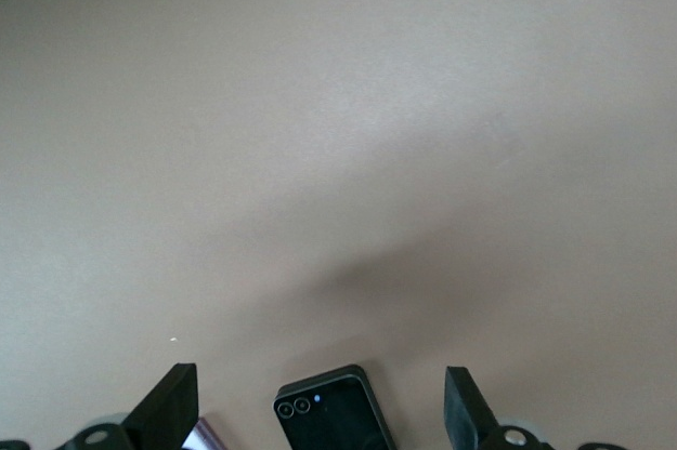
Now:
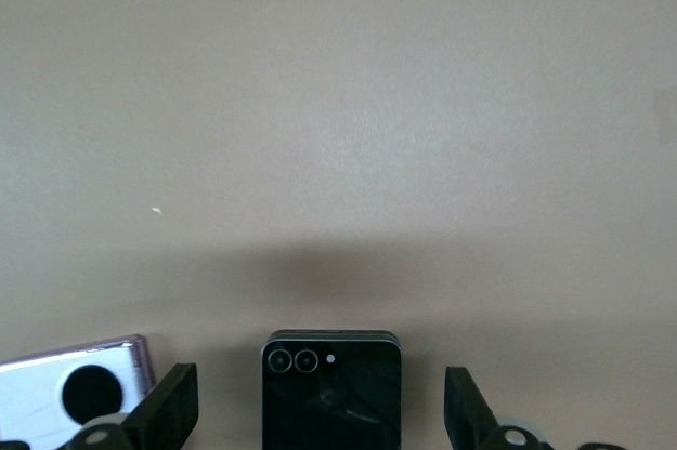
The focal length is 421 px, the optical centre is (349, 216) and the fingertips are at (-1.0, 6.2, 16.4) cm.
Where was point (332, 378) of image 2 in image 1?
[323, 410]
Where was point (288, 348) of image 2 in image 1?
[288, 400]
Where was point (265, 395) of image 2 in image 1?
[286, 433]
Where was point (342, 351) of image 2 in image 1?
[323, 391]
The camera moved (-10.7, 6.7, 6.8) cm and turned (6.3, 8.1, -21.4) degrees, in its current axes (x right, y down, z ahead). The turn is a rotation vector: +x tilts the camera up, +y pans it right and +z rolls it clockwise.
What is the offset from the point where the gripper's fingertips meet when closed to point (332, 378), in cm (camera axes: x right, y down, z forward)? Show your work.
Match in image 1: (323, 410)
Lens distortion: small
Corrected for the turn = (323, 410) rotated by (-6.3, -8.1, 21.4) degrees = (175, 439)
Disparity in x = 175 - 332 = -157 px
Pixels from centre = 175 - 349 = -174 px
Depth = (focal length · move right - pixels from centre · move ahead) / disparity = (421 · (-10.7) - (-174) · 6.8) / (-157) = (-4504.7 - (-1183.2)) / (-157) = -3321.5 / (-157) = 21.2 cm
Right of the camera = (x - centre x) · depth / focal length = (332 - 349) · 21.2 / 421 = -0.9 cm
Down from the camera = (y - centre y) · depth / focal length = (378 - 216) · 21.2 / 421 = 8.2 cm
From the fingertips = (right, down, depth) - fingertips = (-0.9, 8.2, 21.2) - (-1.0, 6.2, 16.4) = (0.1, 2.0, 4.8) cm
Between the fingers? no
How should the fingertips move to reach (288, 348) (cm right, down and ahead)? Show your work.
Match in image 1: (288, 400)
Lens distortion: small
Corrected for the turn = (288, 400) rotated by (-6.3, -8.1, 21.4) degrees = (142, 416)
Disparity in x = 142 - 288 = -146 px
Pixels from centre = 142 - 349 = -207 px
Depth = (focal length · move right - pixels from centre · move ahead) / disparity = (421 · (-10.7) - (-207) · 6.8) / (-146) = (-4504.7 - (-1407.6)) / (-146) = -3097.1 / (-146) = 21.2 cm
Right of the camera = (x - centre x) · depth / focal length = (288 - 349) · 21.2 / 421 = -3.1 cm
Down from the camera = (y - centre y) · depth / focal length = (348 - 216) · 21.2 / 421 = 6.6 cm
From the fingertips = (right, down, depth) - fingertips = (-3.1, 6.6, 21.2) - (-1.0, 6.2, 16.4) = (-2.1, 0.4, 4.8) cm
Between the fingers? no
